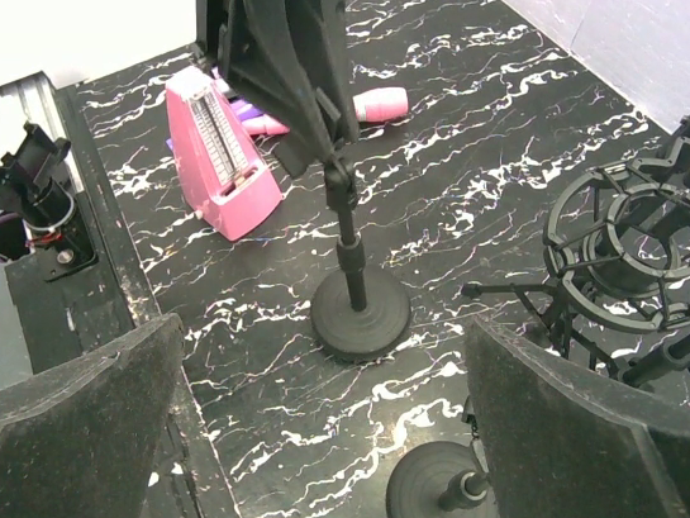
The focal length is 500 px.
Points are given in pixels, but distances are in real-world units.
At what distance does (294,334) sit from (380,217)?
18.8 centimetres

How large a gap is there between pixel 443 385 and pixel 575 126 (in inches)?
16.69

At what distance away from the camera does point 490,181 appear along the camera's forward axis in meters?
0.657

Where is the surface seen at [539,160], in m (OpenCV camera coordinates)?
(0.261, -0.132, 0.673)

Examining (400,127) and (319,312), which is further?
(400,127)

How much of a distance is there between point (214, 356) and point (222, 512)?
0.158m

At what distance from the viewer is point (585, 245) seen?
0.945 ft

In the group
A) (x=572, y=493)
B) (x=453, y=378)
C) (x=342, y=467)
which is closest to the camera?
(x=572, y=493)

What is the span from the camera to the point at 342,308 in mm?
547

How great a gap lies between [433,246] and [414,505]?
0.291 metres

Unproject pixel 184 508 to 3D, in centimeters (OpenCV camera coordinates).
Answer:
(-15.7, 24.3, 47.4)

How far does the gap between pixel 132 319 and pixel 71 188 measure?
0.239 m

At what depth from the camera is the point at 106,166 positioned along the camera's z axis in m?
0.697

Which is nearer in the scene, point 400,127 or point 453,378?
point 453,378

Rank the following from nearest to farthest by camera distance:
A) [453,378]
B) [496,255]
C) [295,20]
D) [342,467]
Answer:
[295,20] → [342,467] → [453,378] → [496,255]

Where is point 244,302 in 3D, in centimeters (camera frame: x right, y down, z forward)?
(-11.8, 5.1, 58.1)

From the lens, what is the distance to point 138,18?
80.5 cm

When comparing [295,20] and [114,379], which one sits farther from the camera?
[295,20]

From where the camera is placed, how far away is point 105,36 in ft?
2.632

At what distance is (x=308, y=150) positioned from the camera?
33.3cm

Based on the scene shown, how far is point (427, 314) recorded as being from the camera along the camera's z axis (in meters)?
0.565

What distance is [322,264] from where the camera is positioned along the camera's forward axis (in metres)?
0.602

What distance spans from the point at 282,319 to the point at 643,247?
1.432 ft
